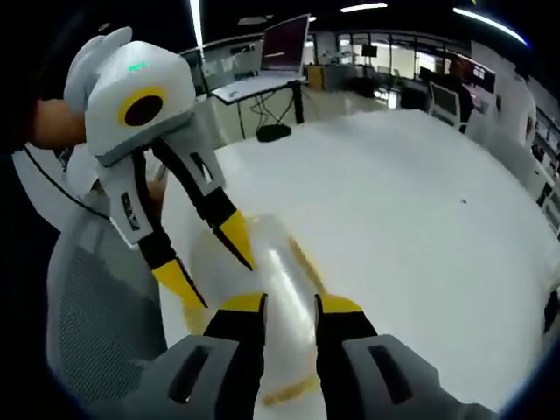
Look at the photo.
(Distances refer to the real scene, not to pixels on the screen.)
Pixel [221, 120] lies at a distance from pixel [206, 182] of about 210.7 centimetres.
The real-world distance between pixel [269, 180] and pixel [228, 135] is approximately 192.3 centimetres.
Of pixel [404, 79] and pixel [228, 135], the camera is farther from pixel [404, 79].
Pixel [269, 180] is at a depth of 36.0 centimetres.
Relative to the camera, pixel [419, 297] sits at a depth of 17.4 centimetres.
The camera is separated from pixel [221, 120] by 183.0 centimetres.
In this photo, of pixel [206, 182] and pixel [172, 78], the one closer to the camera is pixel [172, 78].
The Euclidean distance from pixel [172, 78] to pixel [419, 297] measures 30.7 centimetres.
